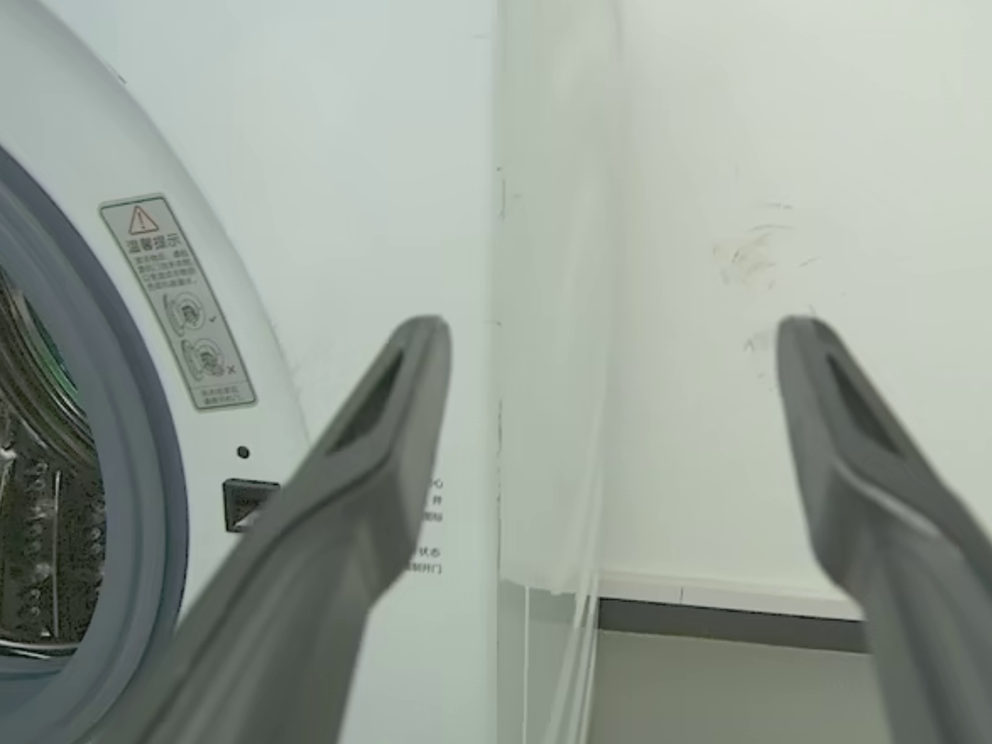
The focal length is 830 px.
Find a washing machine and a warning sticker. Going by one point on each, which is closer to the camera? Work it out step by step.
Washing machine: at (75, 0), depth ≈ 25.9 cm
Warning sticker: at (142, 224), depth ≈ 29.6 cm
Compare the depths: 25.9 < 29.6
Closer to the camera: washing machine
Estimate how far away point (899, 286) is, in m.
0.883
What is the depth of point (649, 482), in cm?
96.5
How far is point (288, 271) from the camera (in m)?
0.275
